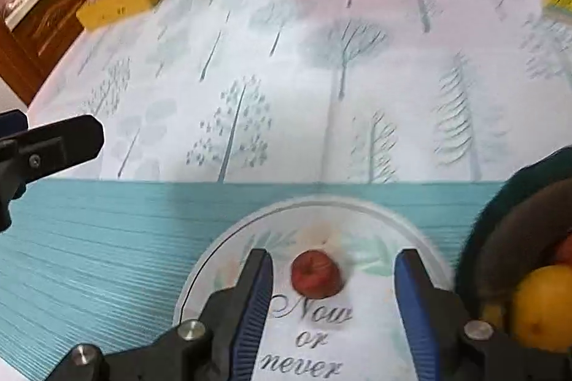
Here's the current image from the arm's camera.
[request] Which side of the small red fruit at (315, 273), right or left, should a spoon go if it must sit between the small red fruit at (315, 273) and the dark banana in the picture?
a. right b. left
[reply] a
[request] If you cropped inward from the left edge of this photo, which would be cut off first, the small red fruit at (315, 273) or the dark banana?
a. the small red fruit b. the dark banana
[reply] a
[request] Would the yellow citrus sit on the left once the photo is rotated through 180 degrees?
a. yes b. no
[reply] a
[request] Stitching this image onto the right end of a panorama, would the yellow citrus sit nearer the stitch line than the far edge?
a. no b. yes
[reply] a
